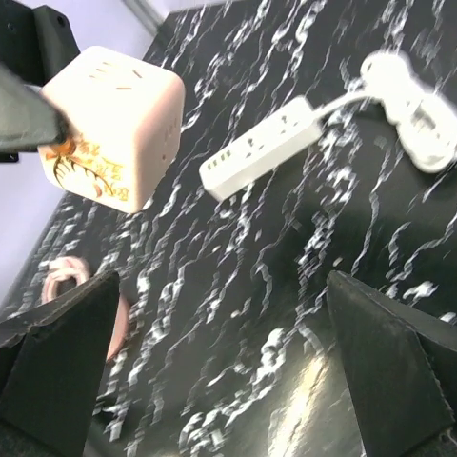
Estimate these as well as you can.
Prompt: Which is the closer of the two, the plug @ (x=121, y=102) or the white power strip @ (x=427, y=123)?
Response: plug

Prompt: Edge to edge, how wide is the plug @ (x=121, y=102), in mm? Just the number.
Response: 63

